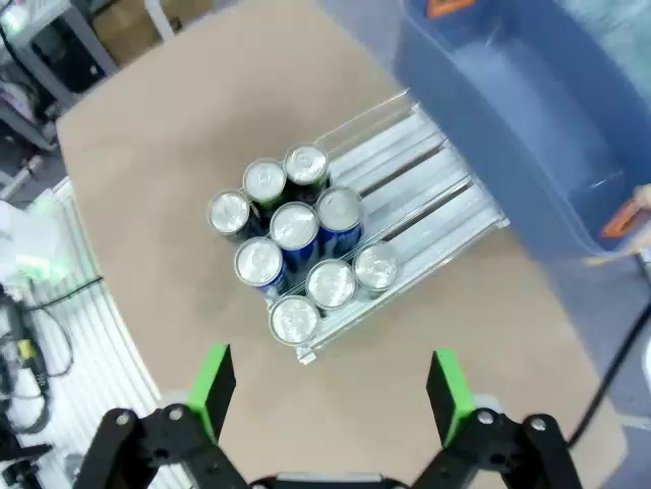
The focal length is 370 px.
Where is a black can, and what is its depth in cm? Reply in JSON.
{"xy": [234, 218], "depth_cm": 41.1}
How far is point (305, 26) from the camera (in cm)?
62.0
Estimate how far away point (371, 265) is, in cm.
38.0
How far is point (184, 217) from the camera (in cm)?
54.6
